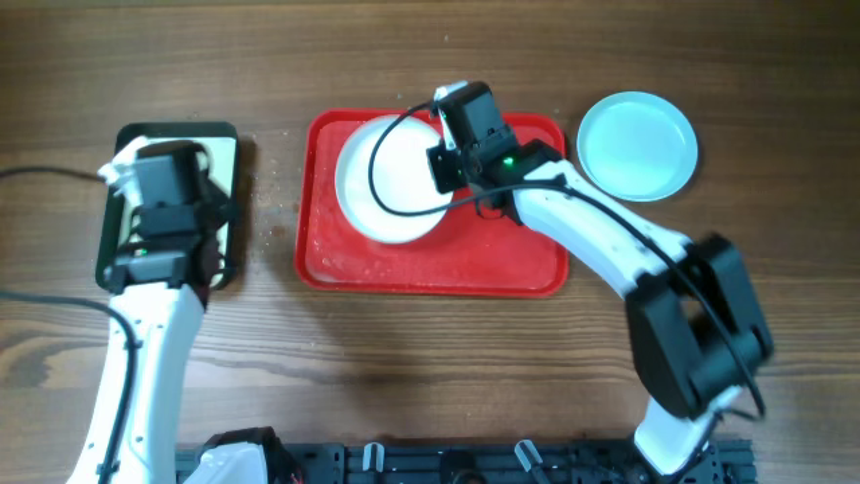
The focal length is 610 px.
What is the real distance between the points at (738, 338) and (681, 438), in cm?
15.2
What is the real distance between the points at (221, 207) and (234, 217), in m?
0.019
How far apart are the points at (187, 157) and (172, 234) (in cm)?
7.3
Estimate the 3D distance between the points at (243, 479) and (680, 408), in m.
0.427
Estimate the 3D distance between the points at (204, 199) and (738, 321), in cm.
48.4
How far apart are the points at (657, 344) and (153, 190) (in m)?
0.451
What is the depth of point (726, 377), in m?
0.483
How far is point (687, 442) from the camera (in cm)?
60.3
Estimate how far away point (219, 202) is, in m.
0.700
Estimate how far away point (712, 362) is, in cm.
47.7
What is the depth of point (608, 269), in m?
0.518
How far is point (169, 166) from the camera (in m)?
0.552
